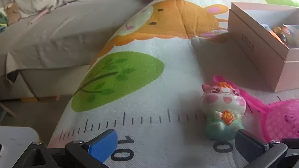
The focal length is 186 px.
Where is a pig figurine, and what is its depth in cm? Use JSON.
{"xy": [222, 110], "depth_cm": 17.7}
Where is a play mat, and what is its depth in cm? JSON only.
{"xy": [150, 75], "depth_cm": 26.5}
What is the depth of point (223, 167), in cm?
16.1
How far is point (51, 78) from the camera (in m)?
0.835
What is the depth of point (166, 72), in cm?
27.1
